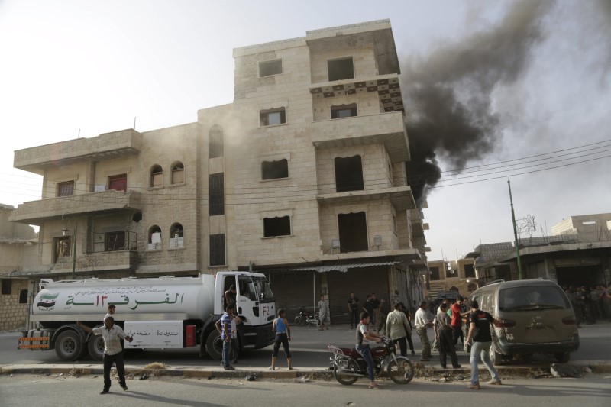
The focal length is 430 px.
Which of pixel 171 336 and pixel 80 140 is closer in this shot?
pixel 171 336

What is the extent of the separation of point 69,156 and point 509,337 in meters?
28.3

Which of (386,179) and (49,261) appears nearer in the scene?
(386,179)

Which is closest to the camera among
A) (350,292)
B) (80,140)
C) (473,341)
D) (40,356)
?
(473,341)

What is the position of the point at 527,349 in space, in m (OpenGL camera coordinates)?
(4.67, -3.07, -9.01)

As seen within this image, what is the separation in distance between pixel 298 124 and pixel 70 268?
16780 millimetres

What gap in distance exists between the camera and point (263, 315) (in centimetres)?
1317

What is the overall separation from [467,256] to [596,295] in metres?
34.0

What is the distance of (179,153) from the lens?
88.8ft

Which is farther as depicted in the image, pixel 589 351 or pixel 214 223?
pixel 214 223

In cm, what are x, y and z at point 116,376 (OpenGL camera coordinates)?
(-475, -434, -1076)

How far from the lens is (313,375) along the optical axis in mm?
9758

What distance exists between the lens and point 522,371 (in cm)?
927

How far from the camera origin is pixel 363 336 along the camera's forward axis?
29.0 feet

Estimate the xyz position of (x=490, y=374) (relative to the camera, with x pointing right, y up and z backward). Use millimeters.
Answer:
(3875, -3579, -8961)

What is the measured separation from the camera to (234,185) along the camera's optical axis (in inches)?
1012

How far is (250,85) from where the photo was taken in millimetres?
26656

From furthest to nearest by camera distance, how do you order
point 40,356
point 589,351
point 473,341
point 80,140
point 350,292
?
1. point 80,140
2. point 350,292
3. point 40,356
4. point 589,351
5. point 473,341

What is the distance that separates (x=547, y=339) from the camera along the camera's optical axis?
905 cm

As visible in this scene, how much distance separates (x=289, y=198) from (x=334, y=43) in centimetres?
987

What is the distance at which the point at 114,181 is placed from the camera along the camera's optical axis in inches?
1129

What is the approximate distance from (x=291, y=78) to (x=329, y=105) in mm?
2852

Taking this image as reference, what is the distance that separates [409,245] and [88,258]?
2051cm
